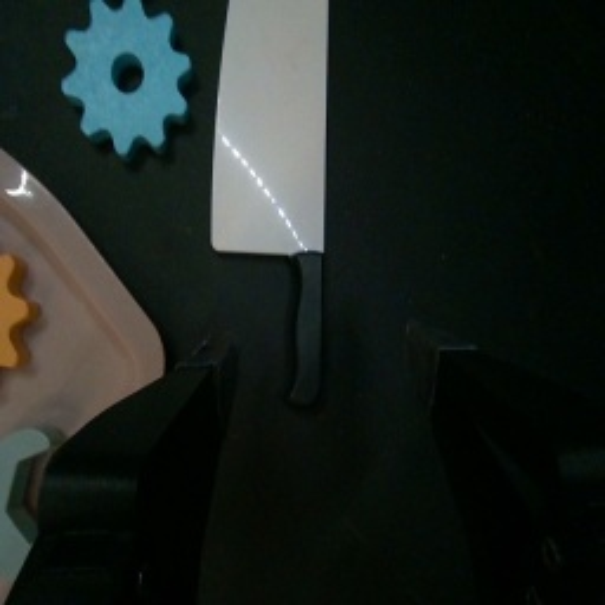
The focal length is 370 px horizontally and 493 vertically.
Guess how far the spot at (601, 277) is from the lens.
212 mm
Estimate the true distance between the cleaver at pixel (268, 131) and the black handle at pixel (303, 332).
81 mm
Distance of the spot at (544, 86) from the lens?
216 mm
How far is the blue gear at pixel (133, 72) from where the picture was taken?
188 mm
